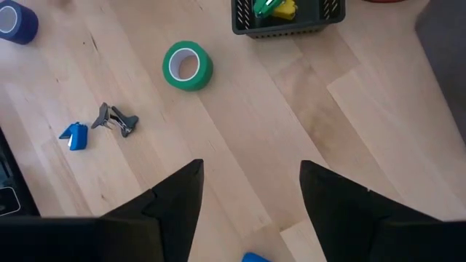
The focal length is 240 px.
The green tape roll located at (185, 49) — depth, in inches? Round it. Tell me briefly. The range from the camera to the green tape roll located at (185, 49) is 12 inches.
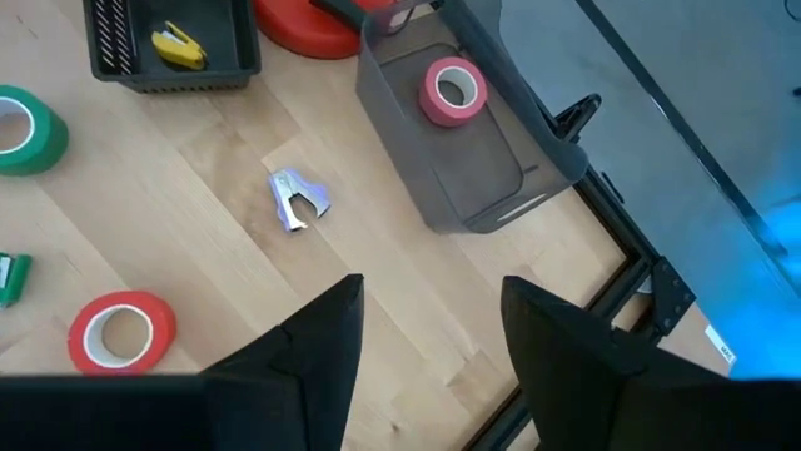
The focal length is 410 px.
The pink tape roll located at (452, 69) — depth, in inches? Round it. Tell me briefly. The range from the camera to the pink tape roll located at (452, 69) is 15 inches.
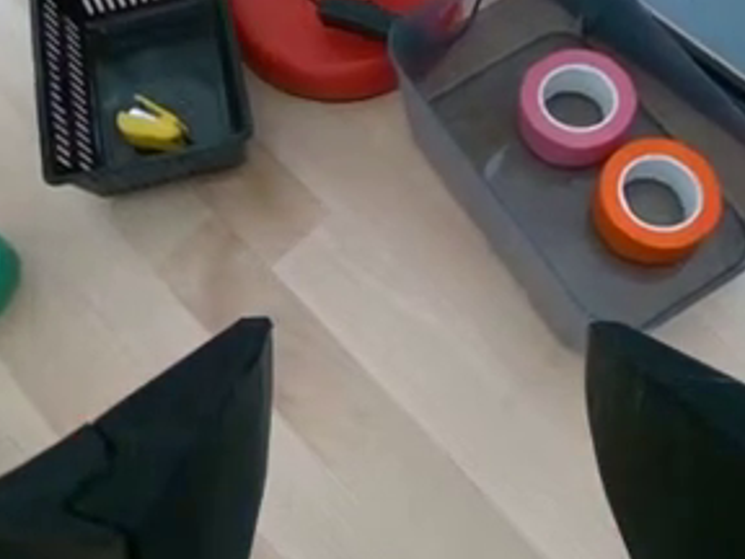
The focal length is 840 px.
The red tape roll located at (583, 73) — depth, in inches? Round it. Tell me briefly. The range from the camera to the red tape roll located at (583, 73) is 18 inches.
